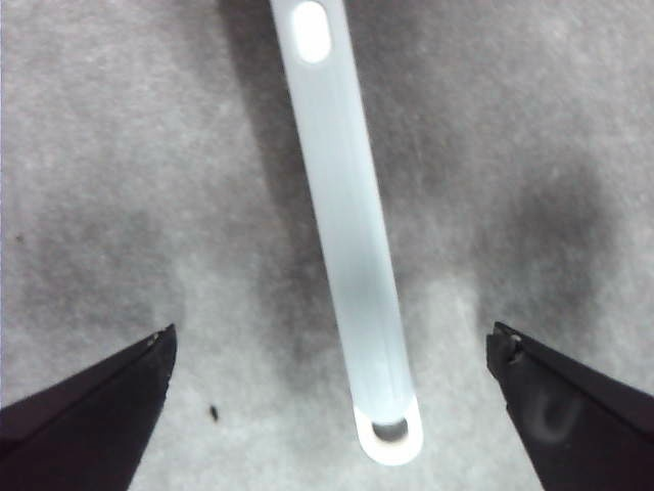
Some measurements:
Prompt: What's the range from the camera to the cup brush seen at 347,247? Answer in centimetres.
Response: Maybe 12.6 cm.

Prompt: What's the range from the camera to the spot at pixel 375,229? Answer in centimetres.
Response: Maybe 12.6 cm.

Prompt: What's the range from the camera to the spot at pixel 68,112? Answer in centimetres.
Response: Maybe 14.3 cm.

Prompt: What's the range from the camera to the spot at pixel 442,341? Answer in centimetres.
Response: Maybe 14.5 cm.

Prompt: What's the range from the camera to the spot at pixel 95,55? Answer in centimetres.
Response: Maybe 14.3 cm.

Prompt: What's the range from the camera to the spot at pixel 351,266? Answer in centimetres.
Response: Maybe 12.7 cm.

